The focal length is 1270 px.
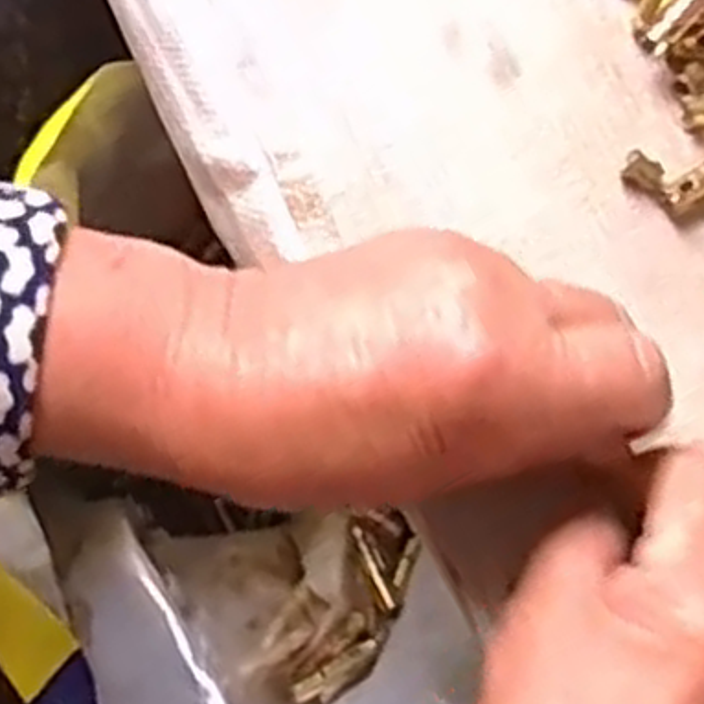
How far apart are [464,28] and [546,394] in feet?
0.49

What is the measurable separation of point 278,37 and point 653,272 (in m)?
0.13

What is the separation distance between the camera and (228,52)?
37.7 cm

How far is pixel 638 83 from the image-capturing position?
388 millimetres

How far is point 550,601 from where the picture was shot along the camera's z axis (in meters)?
0.29

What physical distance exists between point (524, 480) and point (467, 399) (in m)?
0.05

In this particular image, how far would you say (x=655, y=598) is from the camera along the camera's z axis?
0.903 feet

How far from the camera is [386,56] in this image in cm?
38.0

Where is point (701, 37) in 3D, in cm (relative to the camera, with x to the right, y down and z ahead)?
(10.8, -9.7, 38.1)

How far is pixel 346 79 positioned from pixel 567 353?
12.9 centimetres

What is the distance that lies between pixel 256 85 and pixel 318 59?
0.82 inches

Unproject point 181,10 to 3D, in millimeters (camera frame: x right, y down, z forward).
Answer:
(-53, -106, 383)

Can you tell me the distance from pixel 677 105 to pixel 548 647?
0.18m

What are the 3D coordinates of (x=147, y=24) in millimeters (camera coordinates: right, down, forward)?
(-64, -102, 386)

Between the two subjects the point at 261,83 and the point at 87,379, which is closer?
the point at 87,379

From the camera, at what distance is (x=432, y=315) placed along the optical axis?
0.950ft

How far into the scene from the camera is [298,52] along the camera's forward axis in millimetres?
375

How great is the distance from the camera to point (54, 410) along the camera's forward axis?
0.978 ft

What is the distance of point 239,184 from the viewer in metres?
0.37
